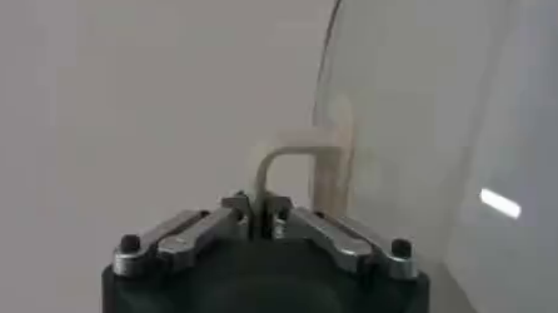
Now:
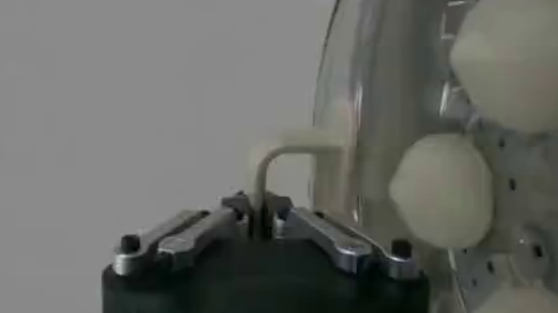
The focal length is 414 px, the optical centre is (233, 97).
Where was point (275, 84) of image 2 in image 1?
out of view
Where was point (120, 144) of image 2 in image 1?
out of view
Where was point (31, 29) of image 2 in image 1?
out of view
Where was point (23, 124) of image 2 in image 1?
out of view
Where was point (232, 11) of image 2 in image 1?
out of view
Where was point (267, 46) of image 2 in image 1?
out of view
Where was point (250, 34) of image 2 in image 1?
out of view
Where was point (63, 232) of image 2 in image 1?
out of view
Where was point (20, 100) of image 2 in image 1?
out of view
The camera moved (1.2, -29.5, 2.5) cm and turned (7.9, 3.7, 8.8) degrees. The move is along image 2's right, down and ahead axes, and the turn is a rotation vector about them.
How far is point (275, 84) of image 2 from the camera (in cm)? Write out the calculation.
Match in image 1: out of view, so can't triangulate
Depth by eye: about 50.4 cm
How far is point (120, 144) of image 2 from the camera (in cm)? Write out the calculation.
Match in image 1: out of view, so can't triangulate
Depth by eye: about 50.8 cm
